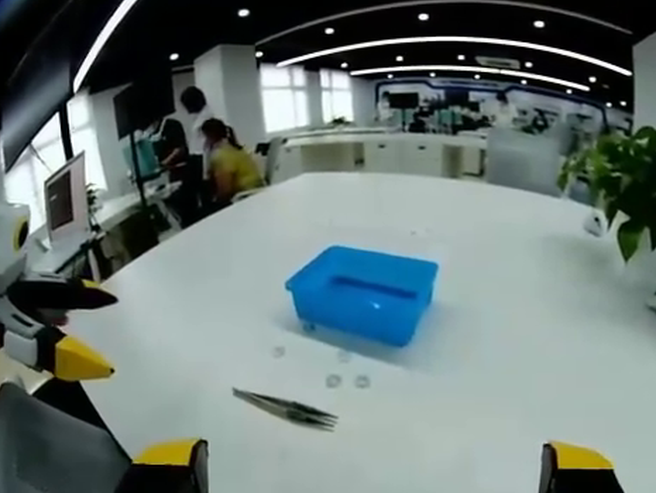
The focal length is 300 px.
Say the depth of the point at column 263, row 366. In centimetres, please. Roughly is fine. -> Roughly 32 centimetres.
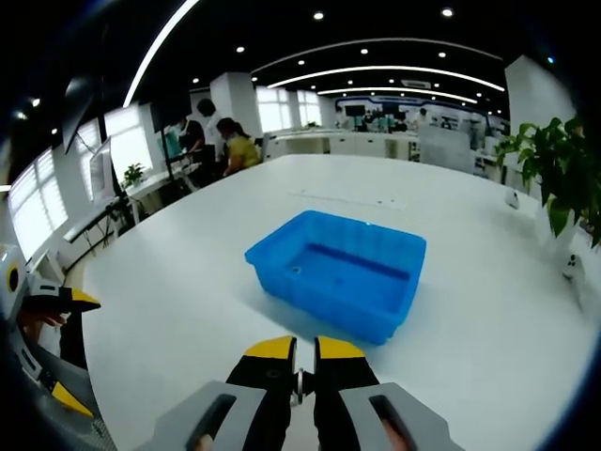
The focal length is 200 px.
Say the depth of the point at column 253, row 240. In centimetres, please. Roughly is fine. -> Roughly 33 centimetres.
